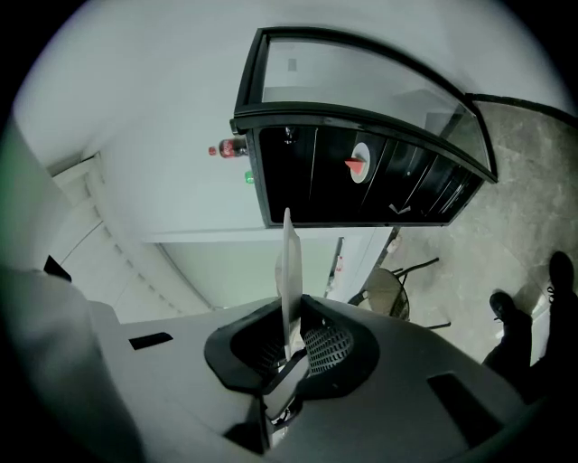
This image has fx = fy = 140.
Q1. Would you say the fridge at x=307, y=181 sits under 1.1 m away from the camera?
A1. Yes.

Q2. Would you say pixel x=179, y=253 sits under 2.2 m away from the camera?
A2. Yes.

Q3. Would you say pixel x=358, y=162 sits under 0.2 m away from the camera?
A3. No.

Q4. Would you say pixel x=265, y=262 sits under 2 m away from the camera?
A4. Yes.

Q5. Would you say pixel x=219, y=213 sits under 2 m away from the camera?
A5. Yes.

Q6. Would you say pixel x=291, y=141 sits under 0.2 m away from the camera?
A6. No.

